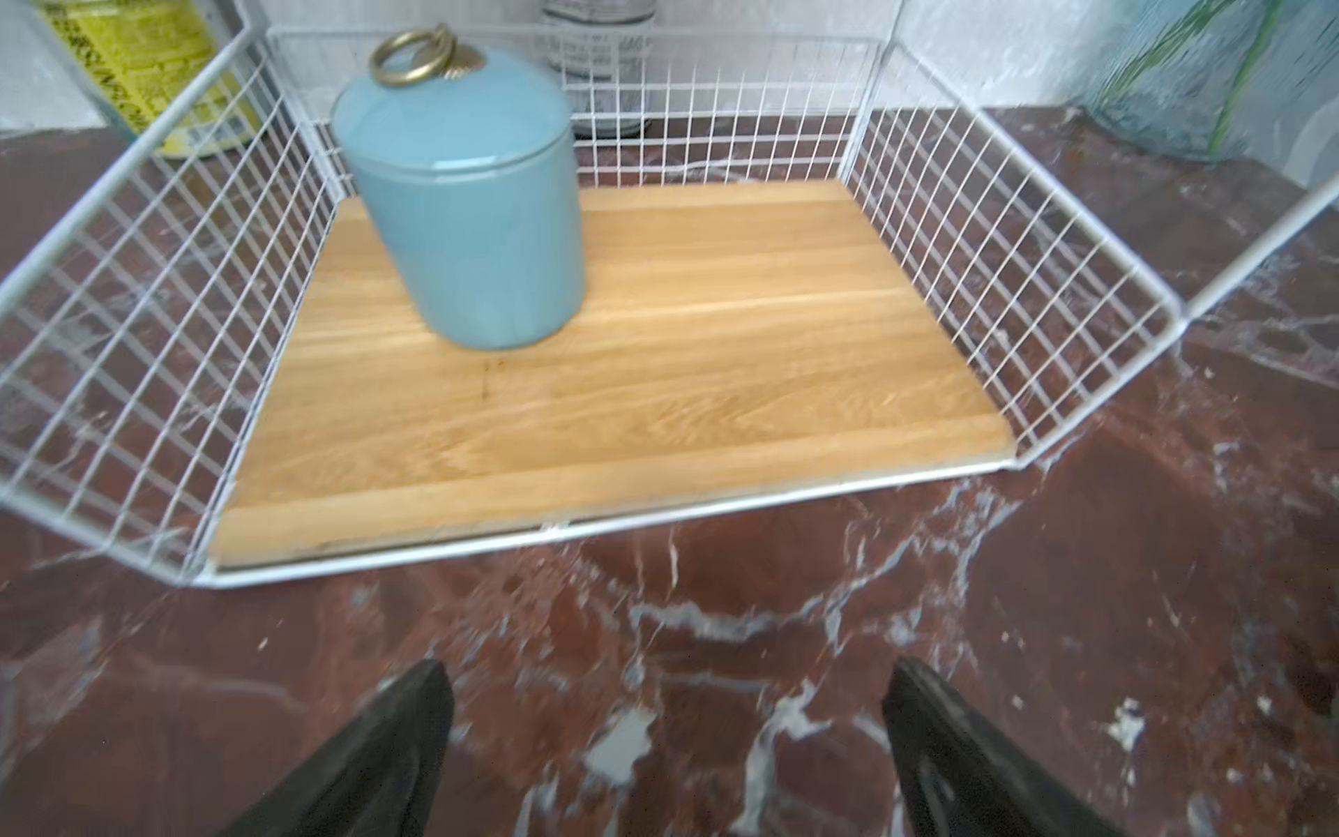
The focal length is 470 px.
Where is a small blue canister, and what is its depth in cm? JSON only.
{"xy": [453, 129], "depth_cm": 13.5}
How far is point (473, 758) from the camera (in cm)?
13.2
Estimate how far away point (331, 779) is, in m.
0.07
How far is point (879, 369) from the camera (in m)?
0.21
